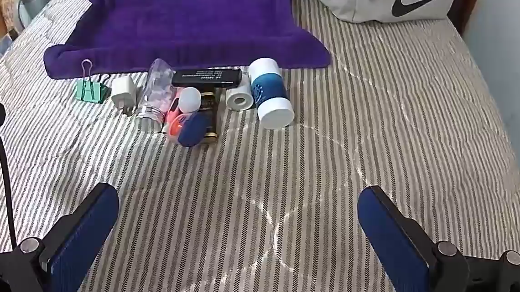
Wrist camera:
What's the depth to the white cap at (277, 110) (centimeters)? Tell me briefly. The depth of the white cap at (277, 110) is 27.0 centimetres.
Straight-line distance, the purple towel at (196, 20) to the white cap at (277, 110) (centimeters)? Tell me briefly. The distance from the purple towel at (196, 20) to the white cap at (277, 110) is 22.5 centimetres.
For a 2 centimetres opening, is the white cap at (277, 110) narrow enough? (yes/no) no
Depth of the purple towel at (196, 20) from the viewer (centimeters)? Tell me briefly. The camera is separated from the purple towel at (196, 20) by 41.6 centimetres.
